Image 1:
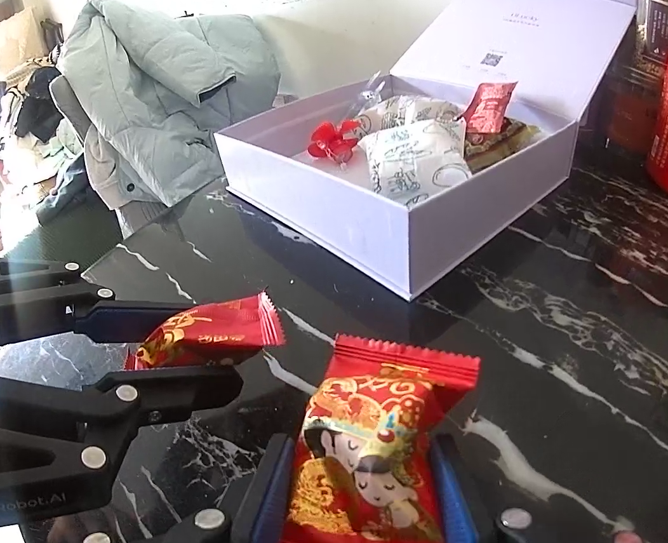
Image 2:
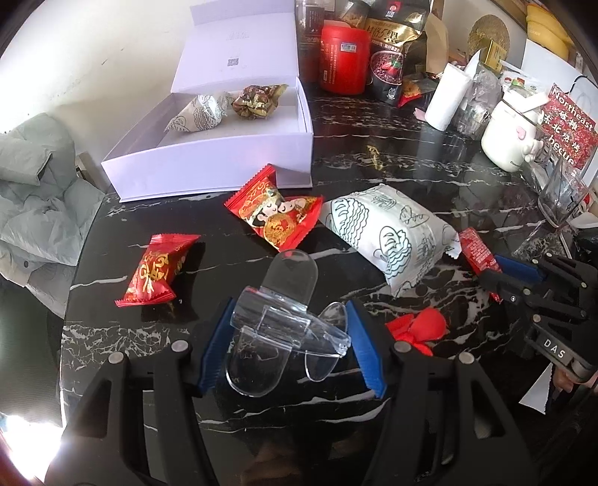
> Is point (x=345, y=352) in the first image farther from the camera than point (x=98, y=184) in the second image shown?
nope
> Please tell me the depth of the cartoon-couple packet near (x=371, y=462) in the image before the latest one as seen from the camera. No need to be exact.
9 cm
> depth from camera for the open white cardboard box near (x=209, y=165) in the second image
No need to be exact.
19 cm
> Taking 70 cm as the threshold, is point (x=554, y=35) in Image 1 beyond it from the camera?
nope
